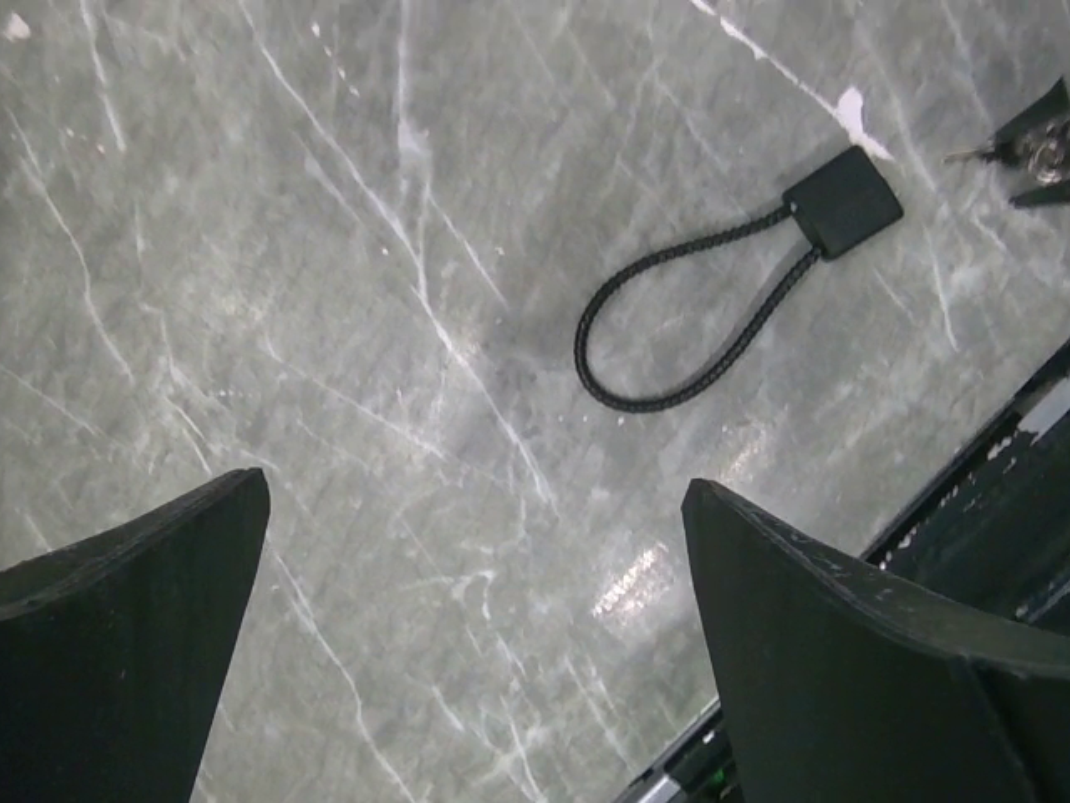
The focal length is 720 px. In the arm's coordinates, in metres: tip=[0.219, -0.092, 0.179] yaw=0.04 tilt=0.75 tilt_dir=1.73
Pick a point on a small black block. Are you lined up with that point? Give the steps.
Small black block: at (843, 201)
Going straight down, the gripper lands at: (536, 391)
Offset right in the image ≈ 0.117 m
Offset up in the image ≈ 0.078 m
Image right, in the arm's axes = (cos(yaw), sin(yaw)) = (cos(0.04), sin(0.04)) = (0.999, 0.040)
Image up, in the arm's axes = (-sin(yaw), cos(yaw)) = (-0.040, 0.999)
Move = offset right · image right + offset up · image up = 0.117 · (0.999, 0.040) + 0.078 · (-0.040, 0.999) = (0.114, 0.083) m
Target = tip + move = (0.219, -0.092) + (0.114, 0.083) = (0.333, -0.009) m
Distance to move = √(0.114² + 0.083²) = 0.141 m
Lined up (within 0.02 m)? 0.141 ≥ 0.02, so no
